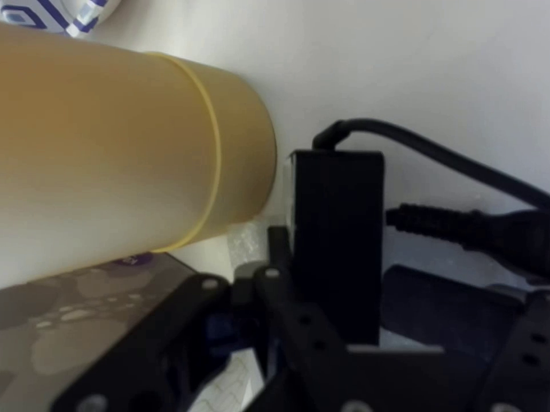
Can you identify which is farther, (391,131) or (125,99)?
(391,131)

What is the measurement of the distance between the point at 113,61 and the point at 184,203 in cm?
5.6

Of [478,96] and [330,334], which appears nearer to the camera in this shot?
[330,334]

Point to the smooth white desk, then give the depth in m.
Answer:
[453,68], 0.163 m

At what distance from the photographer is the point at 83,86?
121 millimetres

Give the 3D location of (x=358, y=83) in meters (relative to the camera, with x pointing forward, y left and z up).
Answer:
(0.182, -0.035, 0.053)

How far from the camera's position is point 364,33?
0.18m

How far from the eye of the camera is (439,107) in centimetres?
16.7

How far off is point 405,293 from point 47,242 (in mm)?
108

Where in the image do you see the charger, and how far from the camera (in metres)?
(338, 229), 0.142 metres

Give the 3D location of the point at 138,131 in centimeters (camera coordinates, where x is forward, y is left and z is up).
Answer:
(13.4, 4.4, 2.4)

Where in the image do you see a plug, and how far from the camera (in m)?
[505,232], 0.141 m

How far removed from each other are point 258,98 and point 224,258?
0.09 m

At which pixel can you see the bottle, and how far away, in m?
[81, 160], 0.119 m

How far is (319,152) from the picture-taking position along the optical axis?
5.63 inches

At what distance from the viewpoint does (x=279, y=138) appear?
0.20 metres

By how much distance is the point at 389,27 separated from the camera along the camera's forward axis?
0.17 m

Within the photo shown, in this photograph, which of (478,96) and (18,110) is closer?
(18,110)

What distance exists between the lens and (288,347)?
0.09 metres

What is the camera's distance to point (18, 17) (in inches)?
9.21

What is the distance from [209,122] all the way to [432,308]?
0.10 meters
